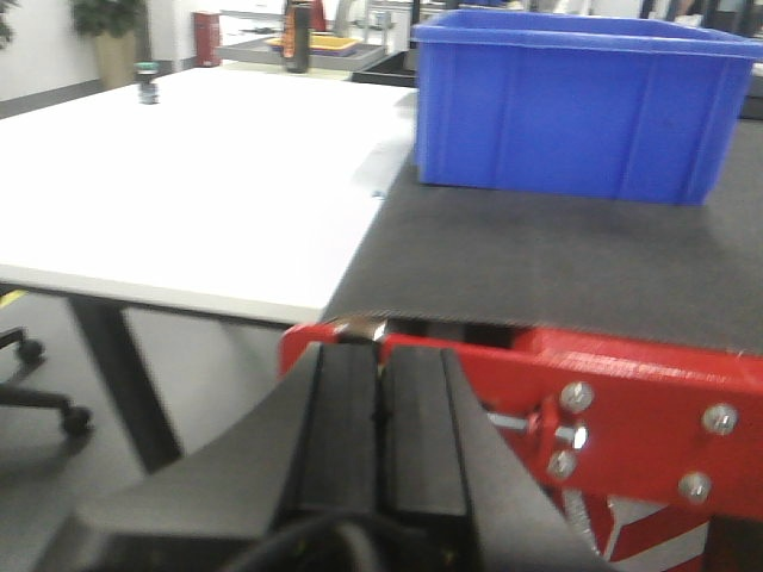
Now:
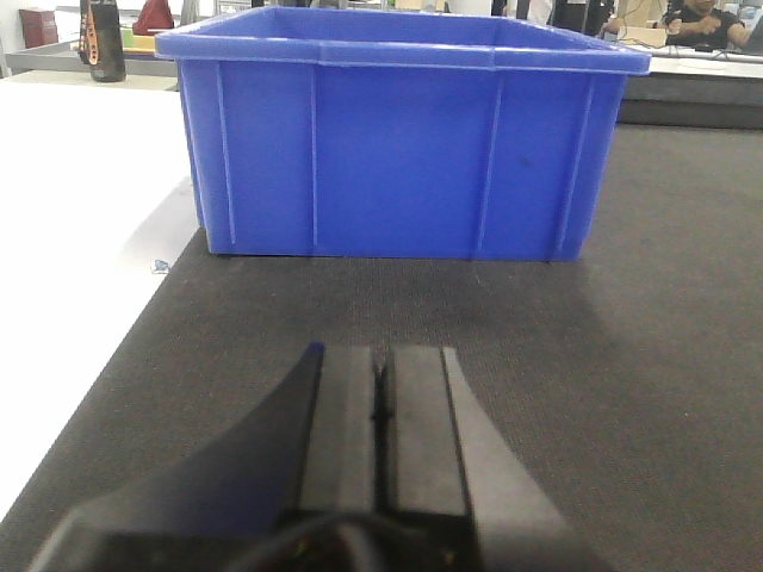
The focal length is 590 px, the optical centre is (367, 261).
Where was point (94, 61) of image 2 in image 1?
[289, 54]
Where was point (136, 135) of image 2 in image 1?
[333, 111]
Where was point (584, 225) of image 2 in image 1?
[712, 178]
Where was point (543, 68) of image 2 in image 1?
[688, 54]
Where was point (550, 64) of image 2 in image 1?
[693, 52]
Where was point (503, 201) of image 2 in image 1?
[647, 155]
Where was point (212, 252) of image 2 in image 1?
[421, 181]
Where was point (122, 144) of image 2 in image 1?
[325, 117]
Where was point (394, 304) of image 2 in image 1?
[558, 218]
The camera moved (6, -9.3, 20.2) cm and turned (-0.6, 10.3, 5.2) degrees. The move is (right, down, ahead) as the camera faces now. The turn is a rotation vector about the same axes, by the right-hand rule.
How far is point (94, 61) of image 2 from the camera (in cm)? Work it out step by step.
Match in image 1: (289, 54)
Lens distortion: small
With the camera's turn undone = (289, 54) rotated by (0.6, -10.3, -5.2) degrees = (157, 51)
Shift in x = 157 - 94 = 63 px
Pixels from centre = 157 - 367 = -210 px
Depth = (focal length * move right - pixels from centre * move ahead) / shift = (590 * 6 - (-210) * 20.2) / 63 = (3540 - (-4242)) / 63 = 7782 / 63 = 123.5 cm
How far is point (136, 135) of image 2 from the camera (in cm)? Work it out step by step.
Match in image 1: (333, 111)
Lens distortion: small
With the camera's turn undone = (333, 111) rotated by (0.6, -10.3, -5.2) degrees = (210, 109)
Shift in x = 210 - 136 = 74 px
Pixels from centre = 210 - 367 = -157 px
Depth = (focal length * move right - pixels from centre * move ahead) / shift = (590 * 6 - (-157) * 20.2) / 74 = (3540 - (-3171.4)) / 74 = 6711.4 / 74 = 90.7 cm
